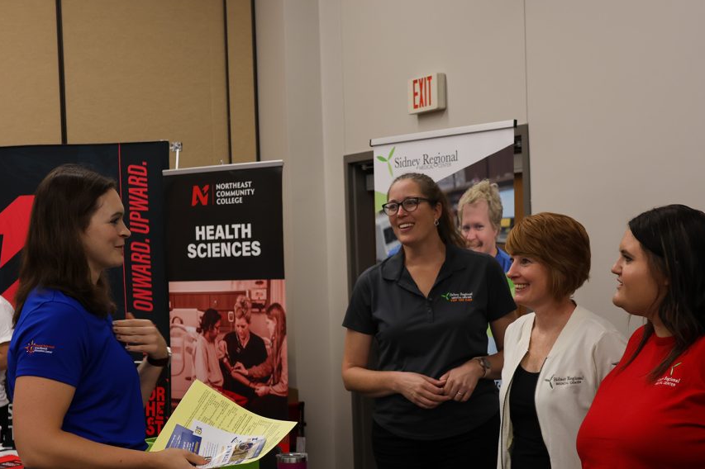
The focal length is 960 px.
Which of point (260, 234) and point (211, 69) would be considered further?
point (211, 69)

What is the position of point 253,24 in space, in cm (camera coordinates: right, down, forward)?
(-67, -142, 655)

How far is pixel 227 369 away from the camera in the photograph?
5052 millimetres

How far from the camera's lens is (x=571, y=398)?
7.77 ft

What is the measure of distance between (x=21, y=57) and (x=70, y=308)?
469cm

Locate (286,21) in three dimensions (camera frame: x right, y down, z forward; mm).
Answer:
(-413, -1332, 6045)

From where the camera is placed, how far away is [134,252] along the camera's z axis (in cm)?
508

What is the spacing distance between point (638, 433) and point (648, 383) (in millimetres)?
106

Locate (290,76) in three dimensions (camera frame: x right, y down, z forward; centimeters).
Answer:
(-39, -99, 605)

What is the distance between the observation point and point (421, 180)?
3.19 meters

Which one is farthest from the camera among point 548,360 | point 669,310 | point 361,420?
point 361,420

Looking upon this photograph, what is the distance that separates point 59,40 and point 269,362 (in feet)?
8.52

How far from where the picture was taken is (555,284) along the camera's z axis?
2589 millimetres

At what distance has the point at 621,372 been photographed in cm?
197

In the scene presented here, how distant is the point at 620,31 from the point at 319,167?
2594 mm

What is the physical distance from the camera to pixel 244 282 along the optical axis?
198 inches

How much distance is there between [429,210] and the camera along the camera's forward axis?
3163mm

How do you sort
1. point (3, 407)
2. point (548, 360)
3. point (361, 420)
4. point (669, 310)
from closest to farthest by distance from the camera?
point (669, 310)
point (548, 360)
point (3, 407)
point (361, 420)

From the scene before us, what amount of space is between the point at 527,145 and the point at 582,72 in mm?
454

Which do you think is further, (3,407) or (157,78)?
(157,78)

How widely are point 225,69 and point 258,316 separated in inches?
84.8

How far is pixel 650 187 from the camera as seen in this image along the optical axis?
3.73 meters
